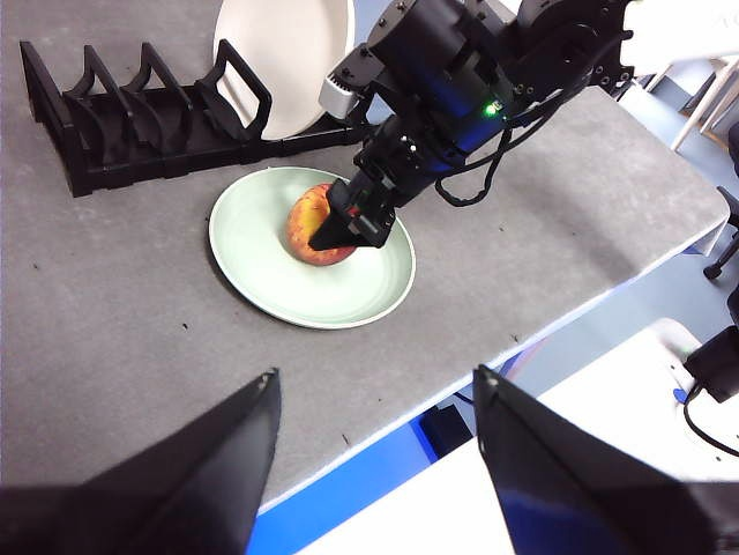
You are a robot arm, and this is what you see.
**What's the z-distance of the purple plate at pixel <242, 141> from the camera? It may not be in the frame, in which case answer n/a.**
n/a

**Can you tell me which is farther away, the spot at pixel <195, 54> or the cream-white plate at pixel <283, 47>? It may not be in the frame, in which case answer n/a.**
the spot at pixel <195, 54>

**Point to the apple, then give the depth in inches. It may not be in the frame, in which case answer n/a.**
<314, 223>, 18.1 inches

**At what distance from the camera does the spot at pixel <540, 423> appear?**
approx. 3.9 inches

